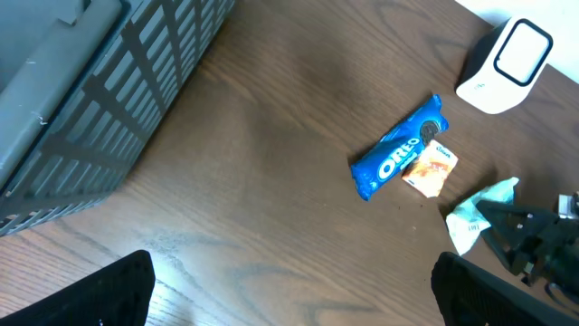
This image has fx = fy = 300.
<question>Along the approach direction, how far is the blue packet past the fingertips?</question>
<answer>31.1 cm.</answer>
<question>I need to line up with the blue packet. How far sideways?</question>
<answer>15.4 cm to the right.</answer>
